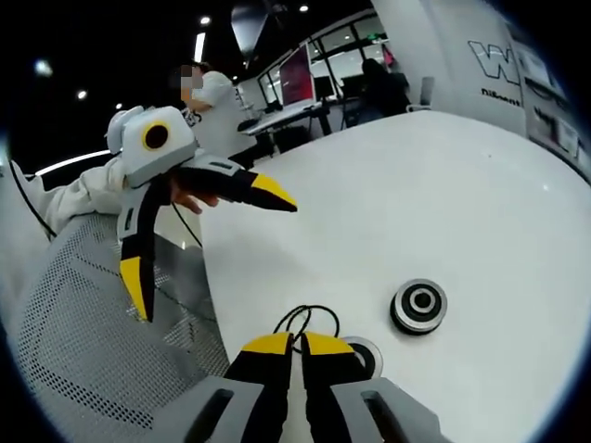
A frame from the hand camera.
### I'd like the distance from the camera to the spot at (325, 317). Measure in millimeters.
144 millimeters

### Find the depth of the spot at (297, 349). Measure in millimeters.
126 millimeters

### What distance separates the spot at (366, 288) from the spot at (297, 349), in millimeters?
77 millimeters

### the spot at (233, 179) further than 100 millimeters from cam
Yes or no?
Yes

### Let me know the depth of the spot at (139, 265). Measure in millimeters.
105 millimeters

